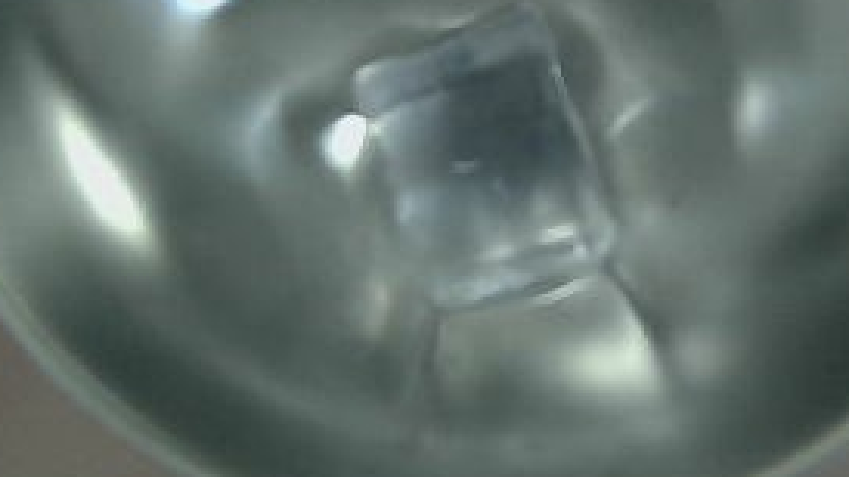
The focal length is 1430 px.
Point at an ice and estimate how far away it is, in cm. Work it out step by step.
Pixel: (484, 159)
Endpoints: (442, 40), (526, 292)
Size in the image = √((526 - 442)² + (292 - 40)²) = 266 px
Physical size ≈ 2.5 cm
Distance = focal length · physical size / size in the image = 1430 · 2.5 / 266 = 13.4 cm
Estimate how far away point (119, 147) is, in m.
0.129
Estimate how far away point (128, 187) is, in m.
0.129
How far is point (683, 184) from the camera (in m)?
0.136
